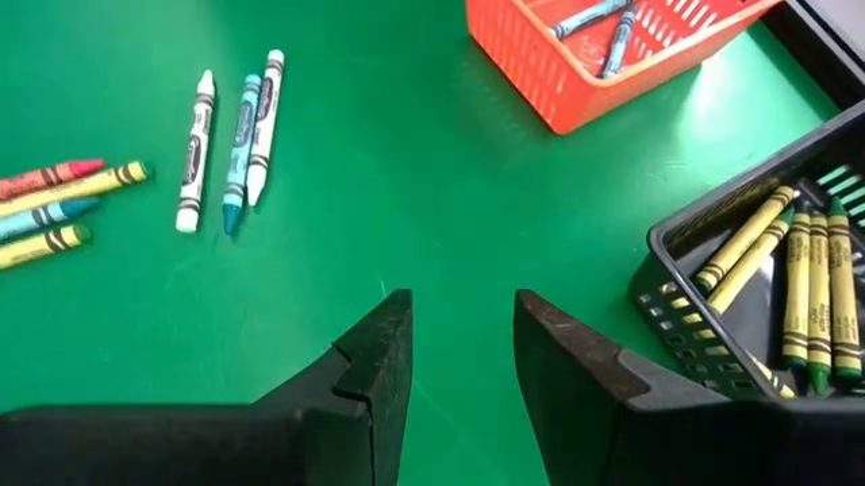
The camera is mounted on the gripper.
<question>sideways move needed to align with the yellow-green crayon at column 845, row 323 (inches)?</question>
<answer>right 7.0 in</answer>
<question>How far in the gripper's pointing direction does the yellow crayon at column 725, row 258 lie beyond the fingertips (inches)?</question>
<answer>3.7 in</answer>
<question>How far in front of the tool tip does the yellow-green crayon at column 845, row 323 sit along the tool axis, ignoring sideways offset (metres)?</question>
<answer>0.077 m</answer>
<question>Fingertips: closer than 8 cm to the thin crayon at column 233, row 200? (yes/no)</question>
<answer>no</answer>
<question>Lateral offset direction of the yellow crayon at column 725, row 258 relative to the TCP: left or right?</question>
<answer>right</answer>
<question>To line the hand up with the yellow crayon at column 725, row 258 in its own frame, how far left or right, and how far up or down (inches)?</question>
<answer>right 5.0 in, down 1.0 in</answer>
